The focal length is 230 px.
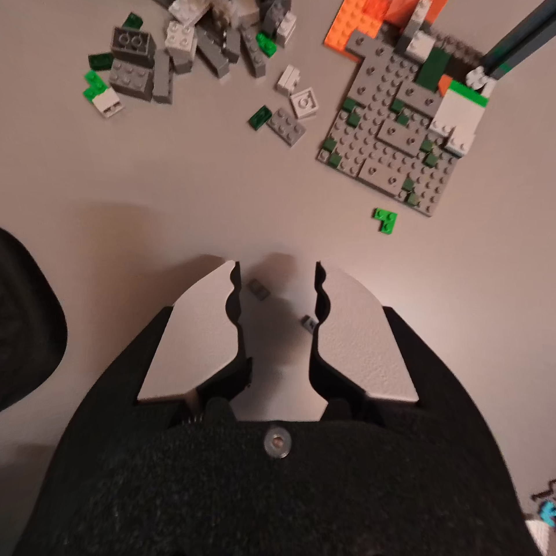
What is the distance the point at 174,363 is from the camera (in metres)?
0.07

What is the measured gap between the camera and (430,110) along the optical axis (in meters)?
0.17

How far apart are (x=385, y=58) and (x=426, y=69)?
31 millimetres

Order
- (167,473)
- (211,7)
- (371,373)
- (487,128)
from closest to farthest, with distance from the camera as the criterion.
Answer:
(167,473), (371,373), (211,7), (487,128)

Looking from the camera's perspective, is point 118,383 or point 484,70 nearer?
point 118,383

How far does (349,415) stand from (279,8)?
240 millimetres

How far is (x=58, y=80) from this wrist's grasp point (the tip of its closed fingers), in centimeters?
20.1

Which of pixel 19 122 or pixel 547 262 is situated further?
pixel 547 262

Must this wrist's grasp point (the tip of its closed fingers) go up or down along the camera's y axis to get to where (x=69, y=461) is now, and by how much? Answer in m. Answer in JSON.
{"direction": "down", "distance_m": 0.048}

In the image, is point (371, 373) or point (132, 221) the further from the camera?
point (132, 221)

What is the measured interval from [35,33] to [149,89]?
0.289 feet

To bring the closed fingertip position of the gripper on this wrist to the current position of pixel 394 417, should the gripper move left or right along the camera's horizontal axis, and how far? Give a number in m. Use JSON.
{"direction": "right", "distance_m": 0.029}

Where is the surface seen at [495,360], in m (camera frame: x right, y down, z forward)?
(0.168, 0.063, 0.179)

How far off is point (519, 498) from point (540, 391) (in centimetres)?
8.4

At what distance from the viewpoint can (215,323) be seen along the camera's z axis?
8.4 cm

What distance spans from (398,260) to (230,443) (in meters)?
0.17

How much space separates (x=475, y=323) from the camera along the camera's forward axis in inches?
7.04

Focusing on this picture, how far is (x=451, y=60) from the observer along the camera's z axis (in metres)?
0.17

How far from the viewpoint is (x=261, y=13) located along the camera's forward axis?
0.543ft

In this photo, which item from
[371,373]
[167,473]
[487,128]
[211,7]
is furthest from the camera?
[487,128]

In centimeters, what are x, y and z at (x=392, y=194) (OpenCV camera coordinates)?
(8.3, -6.1, 17.0)

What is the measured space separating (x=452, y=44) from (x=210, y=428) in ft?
0.92

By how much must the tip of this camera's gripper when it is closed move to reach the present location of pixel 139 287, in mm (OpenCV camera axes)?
(-99, 16, 22)

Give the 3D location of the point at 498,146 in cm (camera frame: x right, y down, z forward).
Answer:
(17.0, -10.2, 18.1)

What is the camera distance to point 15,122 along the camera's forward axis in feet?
0.53

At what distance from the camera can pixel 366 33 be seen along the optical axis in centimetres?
17.2

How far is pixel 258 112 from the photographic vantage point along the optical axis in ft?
0.55
